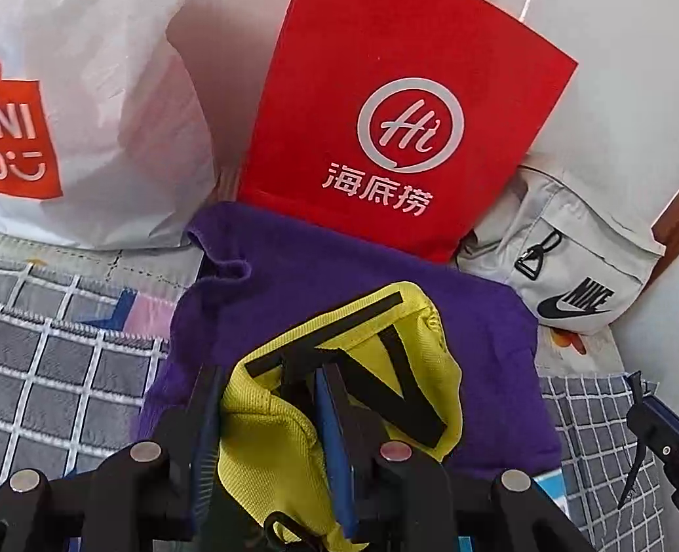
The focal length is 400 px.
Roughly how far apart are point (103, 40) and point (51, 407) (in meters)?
0.23

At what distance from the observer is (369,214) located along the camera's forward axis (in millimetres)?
359

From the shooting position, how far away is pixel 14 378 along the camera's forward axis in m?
0.20

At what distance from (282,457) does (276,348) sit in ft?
0.12

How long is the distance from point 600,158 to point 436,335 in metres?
0.51

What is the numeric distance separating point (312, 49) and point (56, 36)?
167 millimetres

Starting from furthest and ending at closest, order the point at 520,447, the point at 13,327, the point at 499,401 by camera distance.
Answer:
1. the point at 499,401
2. the point at 520,447
3. the point at 13,327

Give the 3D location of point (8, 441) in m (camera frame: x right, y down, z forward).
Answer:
(-0.202, 0.108, 0.174)

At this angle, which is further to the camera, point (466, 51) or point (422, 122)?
point (422, 122)

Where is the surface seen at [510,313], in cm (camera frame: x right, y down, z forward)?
(18.9, 4.0, 41.2)

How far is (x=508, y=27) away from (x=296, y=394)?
281mm

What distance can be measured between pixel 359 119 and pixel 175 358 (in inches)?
8.36

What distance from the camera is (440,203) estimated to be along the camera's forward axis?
1.162ft

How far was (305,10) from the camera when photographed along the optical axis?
8.79 inches

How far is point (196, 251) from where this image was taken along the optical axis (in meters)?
0.34

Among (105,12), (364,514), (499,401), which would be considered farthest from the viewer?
(499,401)

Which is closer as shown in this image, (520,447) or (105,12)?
(105,12)

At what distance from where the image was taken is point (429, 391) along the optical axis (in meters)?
0.14

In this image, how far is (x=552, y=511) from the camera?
60 millimetres

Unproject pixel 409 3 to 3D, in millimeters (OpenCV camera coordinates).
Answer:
(54, -178, 221)

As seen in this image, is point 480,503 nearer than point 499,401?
Yes

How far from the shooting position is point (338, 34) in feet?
0.78

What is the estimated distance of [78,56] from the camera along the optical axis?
0.15 metres
